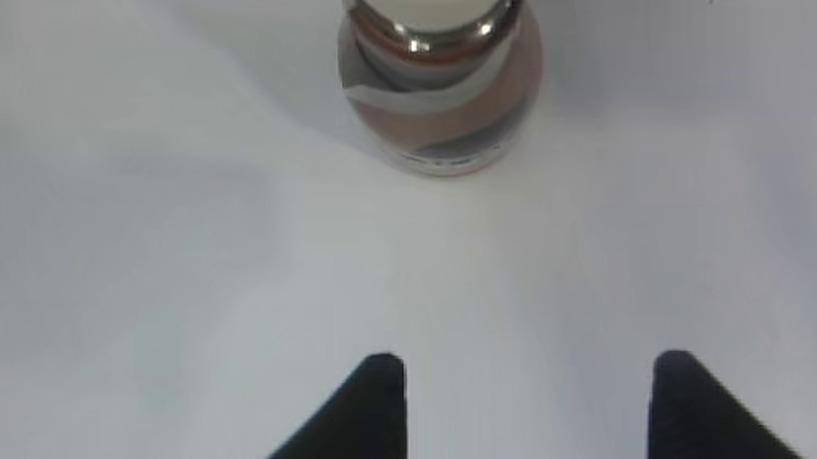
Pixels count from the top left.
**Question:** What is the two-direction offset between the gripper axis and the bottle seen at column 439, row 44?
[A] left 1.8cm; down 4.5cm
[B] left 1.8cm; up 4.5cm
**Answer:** B

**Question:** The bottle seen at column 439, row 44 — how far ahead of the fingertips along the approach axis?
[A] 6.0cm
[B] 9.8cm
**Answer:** A

